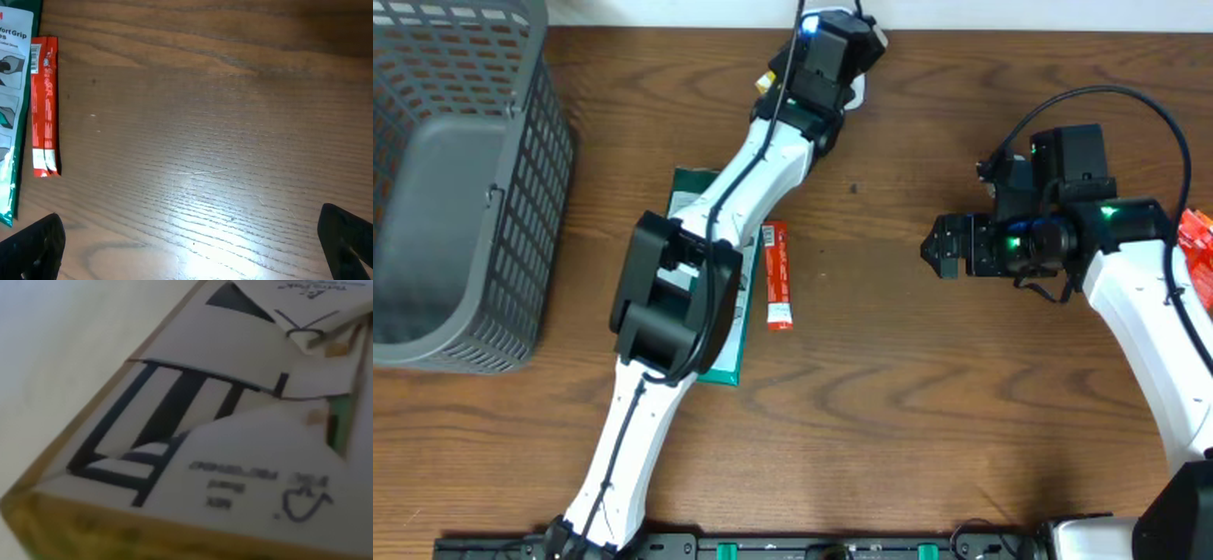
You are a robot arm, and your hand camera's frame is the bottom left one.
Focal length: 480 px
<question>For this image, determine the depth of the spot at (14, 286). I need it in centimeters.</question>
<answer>Its depth is about 18.0 cm.</answer>
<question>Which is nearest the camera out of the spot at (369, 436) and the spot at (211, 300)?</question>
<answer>The spot at (369, 436), I think.</answer>
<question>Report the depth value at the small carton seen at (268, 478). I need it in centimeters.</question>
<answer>About 5.5 cm from the camera.</answer>
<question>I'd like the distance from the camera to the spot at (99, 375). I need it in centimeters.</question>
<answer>It's about 21.8 cm away.</answer>
